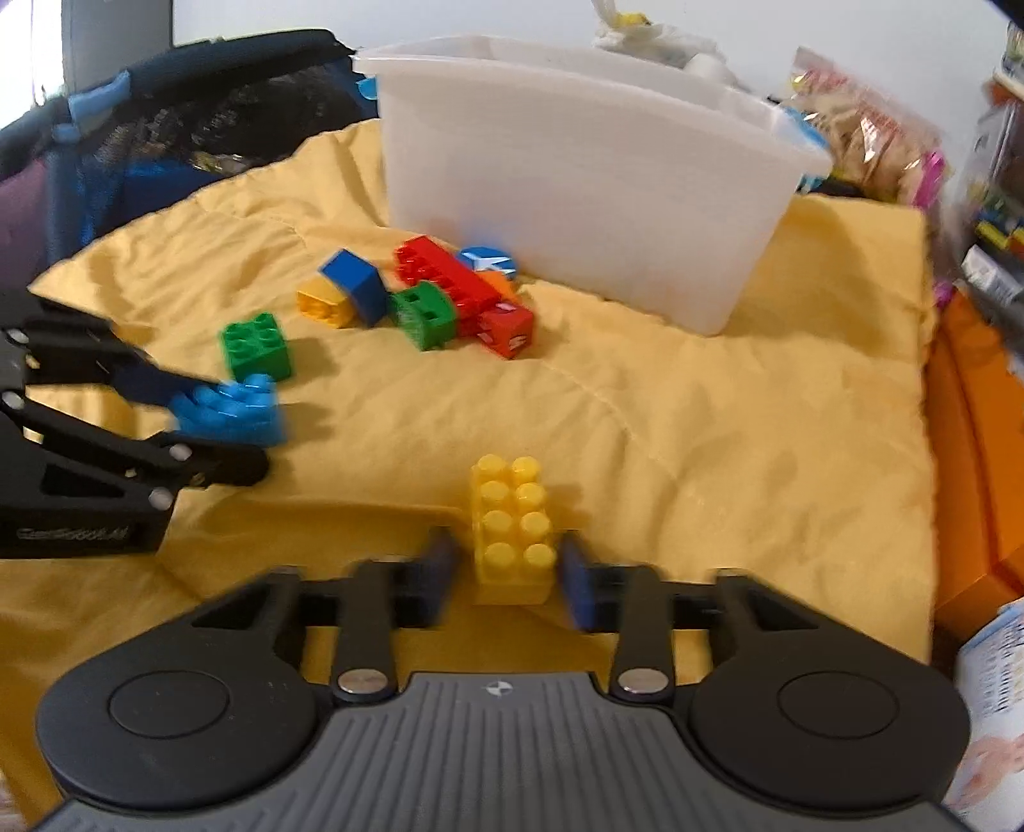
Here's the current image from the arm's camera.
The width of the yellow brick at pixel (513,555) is 0.9 inches.
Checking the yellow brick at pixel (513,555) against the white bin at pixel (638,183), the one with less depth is the yellow brick.
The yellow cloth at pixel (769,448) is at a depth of 7.9 inches.
